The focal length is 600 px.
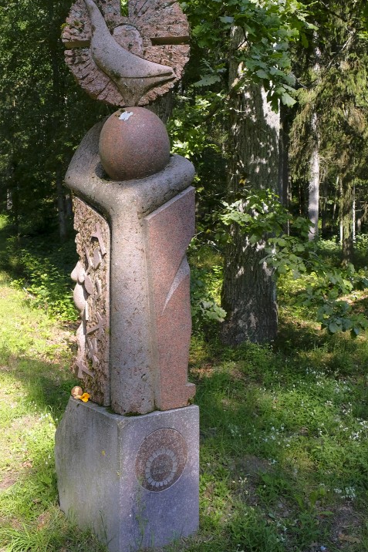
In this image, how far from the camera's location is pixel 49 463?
14.9ft

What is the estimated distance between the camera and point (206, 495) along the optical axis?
14.2 ft

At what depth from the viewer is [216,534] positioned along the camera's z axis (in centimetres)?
382

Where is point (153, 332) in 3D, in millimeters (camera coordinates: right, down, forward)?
(-182, 333, 3528)

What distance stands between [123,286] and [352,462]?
2535mm

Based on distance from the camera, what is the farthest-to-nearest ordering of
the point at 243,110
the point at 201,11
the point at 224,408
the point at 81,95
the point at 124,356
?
1. the point at 81,95
2. the point at 243,110
3. the point at 224,408
4. the point at 201,11
5. the point at 124,356

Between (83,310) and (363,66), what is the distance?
10490 millimetres

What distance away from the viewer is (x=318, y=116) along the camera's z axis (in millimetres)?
12704

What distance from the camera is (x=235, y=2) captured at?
4.50 m

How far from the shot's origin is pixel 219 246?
7.54m

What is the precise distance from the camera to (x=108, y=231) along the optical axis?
3.57 meters

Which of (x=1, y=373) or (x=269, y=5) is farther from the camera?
(x=1, y=373)

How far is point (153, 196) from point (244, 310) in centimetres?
442

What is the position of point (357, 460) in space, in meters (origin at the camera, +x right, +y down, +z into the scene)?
(1.36, 1.45, 4.78)

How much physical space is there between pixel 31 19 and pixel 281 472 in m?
12.9

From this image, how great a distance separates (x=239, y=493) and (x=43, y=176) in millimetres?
11773

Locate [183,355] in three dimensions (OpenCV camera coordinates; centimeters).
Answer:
(-1, 48, 363)

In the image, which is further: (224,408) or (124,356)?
(224,408)

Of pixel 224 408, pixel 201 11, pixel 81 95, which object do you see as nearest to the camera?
pixel 201 11

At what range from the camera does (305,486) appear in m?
4.49

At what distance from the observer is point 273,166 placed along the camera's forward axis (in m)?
7.43

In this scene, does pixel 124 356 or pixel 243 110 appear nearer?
pixel 124 356

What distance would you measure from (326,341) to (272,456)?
3.31 m
